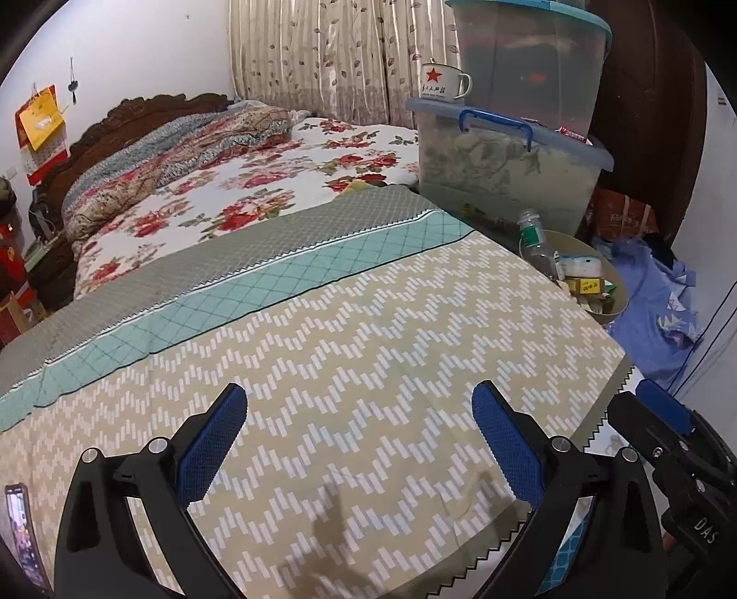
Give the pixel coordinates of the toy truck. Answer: This image doesn't seem to have a toy truck in it.
Judging by depth only, is the zigzag bedspread located at x=346, y=331 nearer to the viewer than the spot at pixel x=472, y=442? (yes/no) Answer: No
Along the viewing direction, how far away is the bottle? Answer: 366 mm
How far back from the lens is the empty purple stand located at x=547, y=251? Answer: This image doesn't seem to have an empty purple stand in it.
